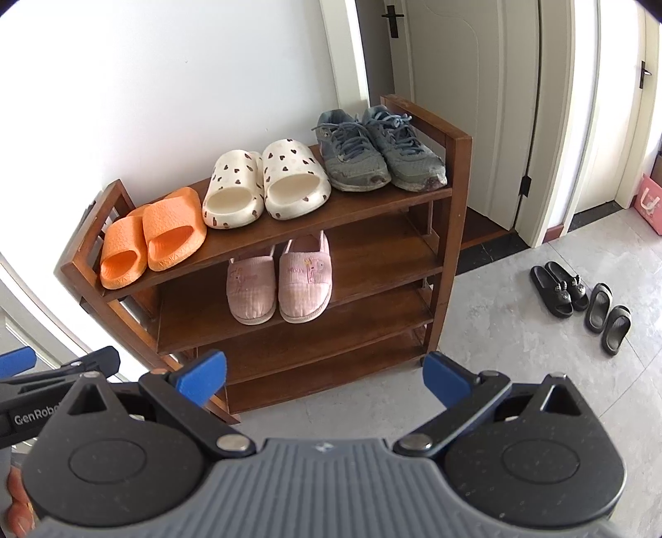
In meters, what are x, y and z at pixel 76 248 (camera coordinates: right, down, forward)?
(-0.411, -0.053, 0.391)

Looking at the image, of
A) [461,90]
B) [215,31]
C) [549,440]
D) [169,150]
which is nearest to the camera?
[549,440]

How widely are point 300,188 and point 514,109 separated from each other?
1.07 metres

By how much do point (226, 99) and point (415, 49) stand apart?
1.13 metres

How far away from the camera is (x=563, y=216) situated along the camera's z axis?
1125 millimetres

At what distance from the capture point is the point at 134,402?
0.07 metres

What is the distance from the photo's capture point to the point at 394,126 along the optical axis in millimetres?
445

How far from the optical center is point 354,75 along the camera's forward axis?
0.56 meters

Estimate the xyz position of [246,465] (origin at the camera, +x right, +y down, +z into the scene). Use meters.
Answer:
(-0.015, 0.035, 0.050)

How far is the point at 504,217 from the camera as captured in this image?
1279mm

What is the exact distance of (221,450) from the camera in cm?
5.5

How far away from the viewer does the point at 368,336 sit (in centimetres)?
71.8

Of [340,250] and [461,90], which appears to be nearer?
[340,250]

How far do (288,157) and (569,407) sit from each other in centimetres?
47.8

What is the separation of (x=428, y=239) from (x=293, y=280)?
0.999ft

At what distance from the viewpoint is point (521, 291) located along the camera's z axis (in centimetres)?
105.0

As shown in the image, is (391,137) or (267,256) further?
(267,256)

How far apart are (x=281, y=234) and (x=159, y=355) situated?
38.0 cm

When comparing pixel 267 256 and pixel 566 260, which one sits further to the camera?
pixel 566 260

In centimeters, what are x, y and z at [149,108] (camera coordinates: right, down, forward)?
(-36.6, -35.9, 50.0)

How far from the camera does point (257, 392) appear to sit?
853mm

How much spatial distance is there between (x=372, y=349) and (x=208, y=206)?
0.63 m

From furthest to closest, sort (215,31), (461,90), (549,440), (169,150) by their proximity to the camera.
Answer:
(461,90) → (169,150) → (215,31) → (549,440)
